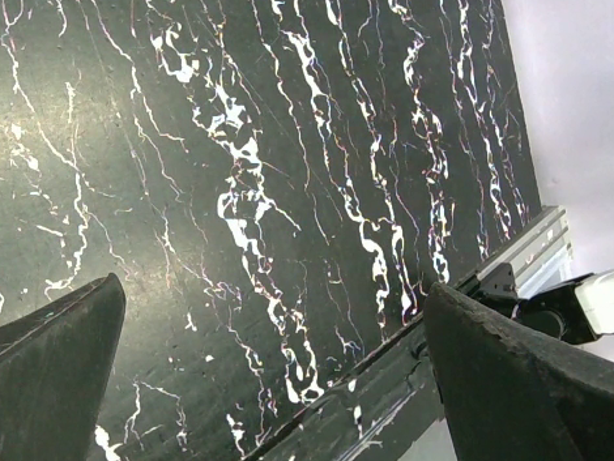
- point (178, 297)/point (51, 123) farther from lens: point (178, 297)
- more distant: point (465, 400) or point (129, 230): point (129, 230)
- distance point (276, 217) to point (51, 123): 19.9 cm
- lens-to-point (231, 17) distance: 42.0 cm
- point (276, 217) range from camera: 45.3 cm
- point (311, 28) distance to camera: 48.0 cm
